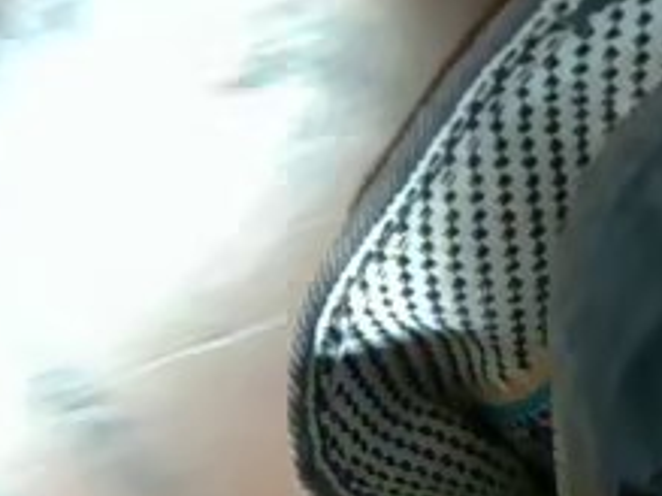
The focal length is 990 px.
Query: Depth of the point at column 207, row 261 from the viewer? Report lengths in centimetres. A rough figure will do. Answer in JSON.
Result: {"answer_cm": 9}
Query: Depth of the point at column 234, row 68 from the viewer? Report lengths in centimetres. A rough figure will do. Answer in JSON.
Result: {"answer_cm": 7}
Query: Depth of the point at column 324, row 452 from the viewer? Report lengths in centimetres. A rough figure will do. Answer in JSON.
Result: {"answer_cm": 9}
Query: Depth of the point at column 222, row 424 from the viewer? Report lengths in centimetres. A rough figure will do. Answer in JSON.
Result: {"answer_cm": 10}
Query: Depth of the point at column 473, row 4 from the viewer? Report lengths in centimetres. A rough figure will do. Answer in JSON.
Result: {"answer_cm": 7}
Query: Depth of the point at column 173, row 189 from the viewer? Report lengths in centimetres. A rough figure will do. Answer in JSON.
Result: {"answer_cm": 8}
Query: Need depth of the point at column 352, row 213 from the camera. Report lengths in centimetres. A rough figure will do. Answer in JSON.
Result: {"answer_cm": 8}
